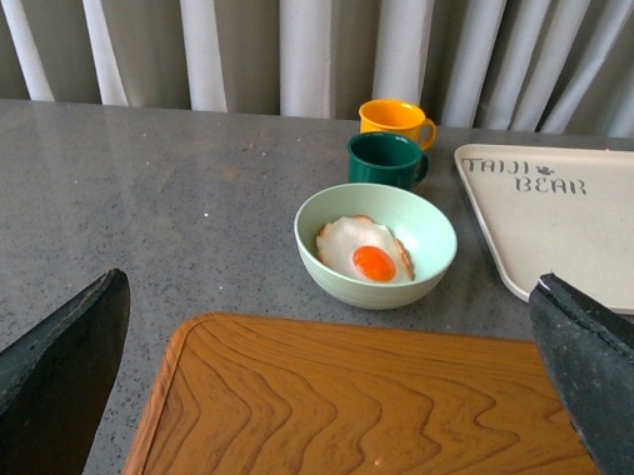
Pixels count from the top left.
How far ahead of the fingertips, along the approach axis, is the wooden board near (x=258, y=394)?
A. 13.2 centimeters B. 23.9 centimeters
A
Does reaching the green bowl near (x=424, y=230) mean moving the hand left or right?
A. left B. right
B
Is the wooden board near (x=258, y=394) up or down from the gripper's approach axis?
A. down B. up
A
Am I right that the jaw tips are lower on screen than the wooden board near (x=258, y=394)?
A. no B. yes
A
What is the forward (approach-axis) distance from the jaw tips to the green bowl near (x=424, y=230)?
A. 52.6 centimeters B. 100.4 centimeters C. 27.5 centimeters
C
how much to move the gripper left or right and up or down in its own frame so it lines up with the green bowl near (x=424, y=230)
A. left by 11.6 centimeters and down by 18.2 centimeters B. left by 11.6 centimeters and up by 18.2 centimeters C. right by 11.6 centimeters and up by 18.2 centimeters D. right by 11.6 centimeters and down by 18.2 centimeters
D
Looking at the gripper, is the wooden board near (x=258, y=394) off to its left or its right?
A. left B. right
A
